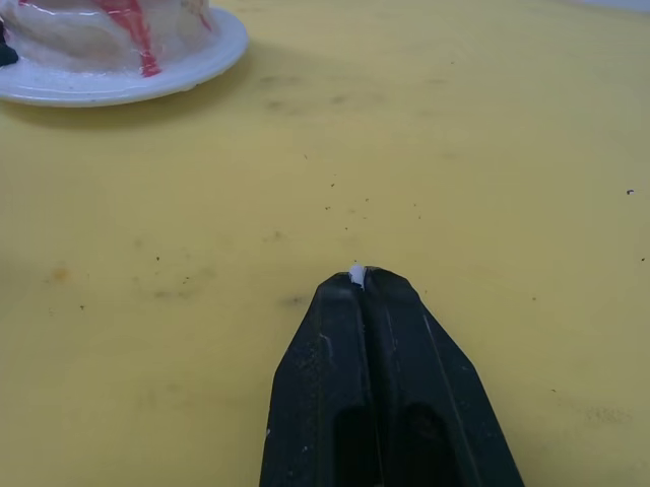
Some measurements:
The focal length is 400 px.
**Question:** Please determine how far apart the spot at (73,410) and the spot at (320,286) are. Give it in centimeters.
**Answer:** 5.8 cm.

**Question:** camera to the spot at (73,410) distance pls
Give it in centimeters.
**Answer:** 8.1 cm.

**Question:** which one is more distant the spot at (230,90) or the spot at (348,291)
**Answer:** The spot at (230,90).

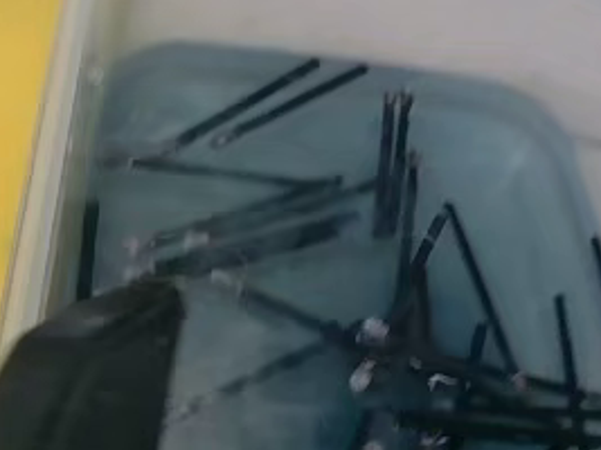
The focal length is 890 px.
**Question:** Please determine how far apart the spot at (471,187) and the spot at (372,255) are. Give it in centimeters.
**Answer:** 3.9 cm.

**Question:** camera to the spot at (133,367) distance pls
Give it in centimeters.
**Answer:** 8.8 cm.

